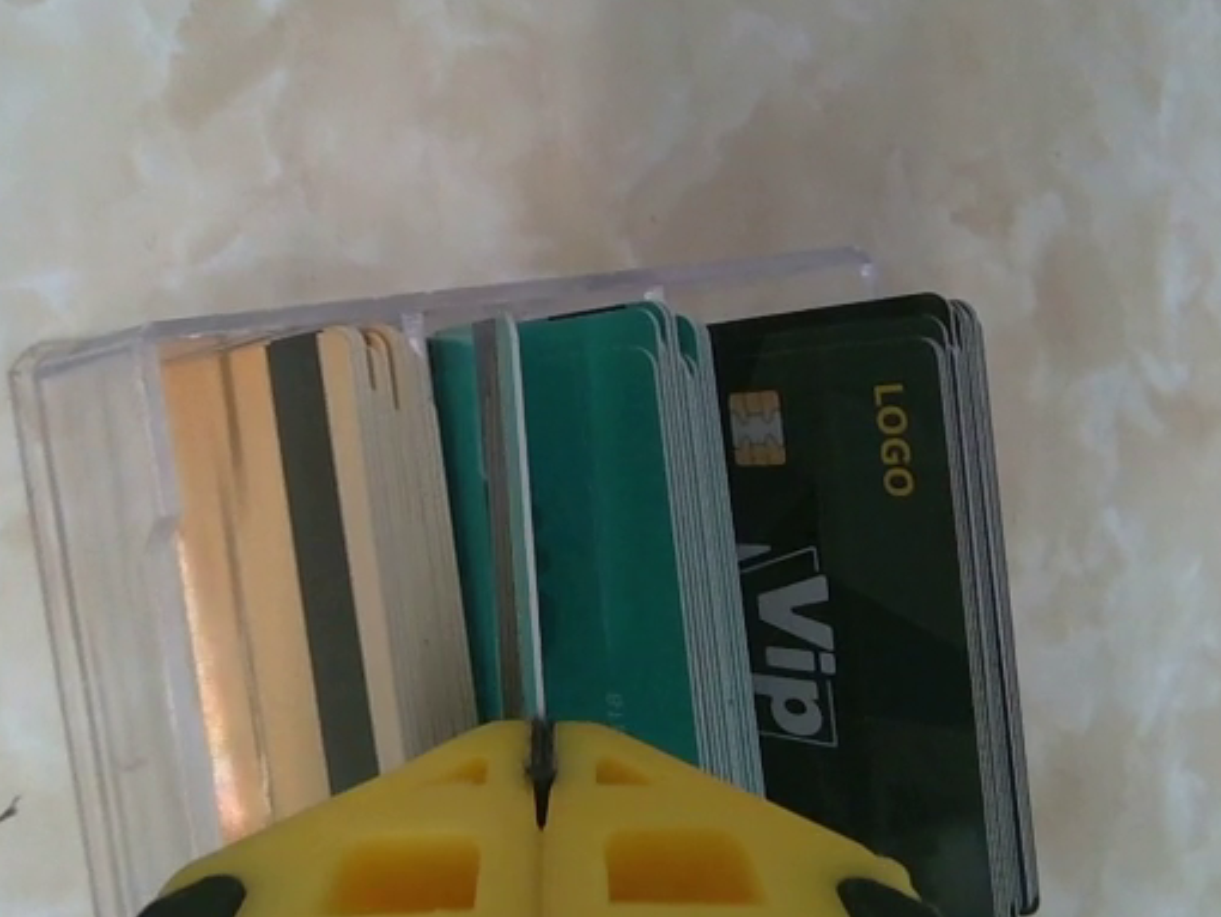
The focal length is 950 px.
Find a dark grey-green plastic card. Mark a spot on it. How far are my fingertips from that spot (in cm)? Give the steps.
Where the fingertips would meet: pixel (545, 775), depth ≈ 9.3 cm
Dark grey-green plastic card: pixel (865, 580), depth ≈ 13.0 cm
Ahead = object depth - fingertip depth = 13.0 - 9.3 = 3.7 cm
Right of the fingertips ≈ 4.5 cm
Down from the fingertips ≈ -1.3 cm
Distance = √(ahead² + right² + down²) = √(3.7² + 4.5² + (-1.3)²) = 6.0 cm
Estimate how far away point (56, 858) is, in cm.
15.0
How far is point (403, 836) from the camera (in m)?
0.07
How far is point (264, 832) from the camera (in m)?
0.07
